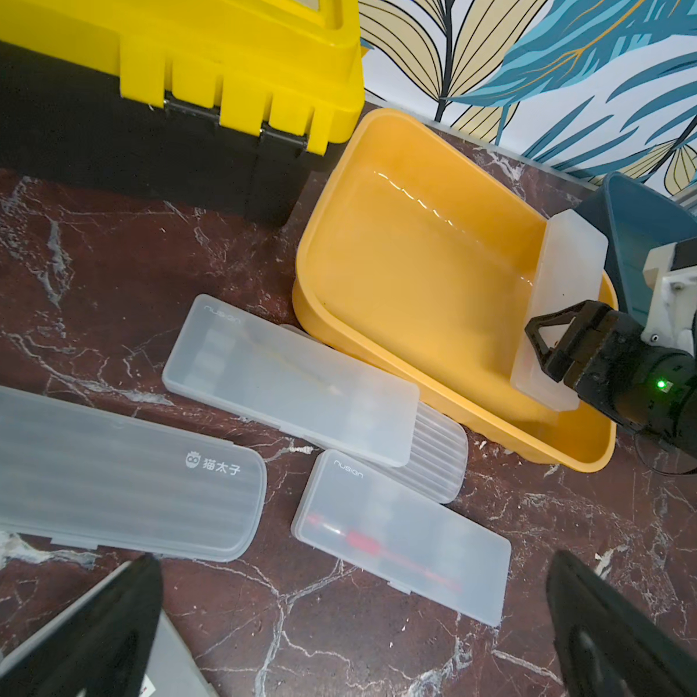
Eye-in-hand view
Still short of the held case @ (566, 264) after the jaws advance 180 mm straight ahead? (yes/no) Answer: Yes.
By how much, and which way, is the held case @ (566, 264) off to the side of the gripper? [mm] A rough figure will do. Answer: Right 224 mm.
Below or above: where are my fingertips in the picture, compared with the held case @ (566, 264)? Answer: Below.
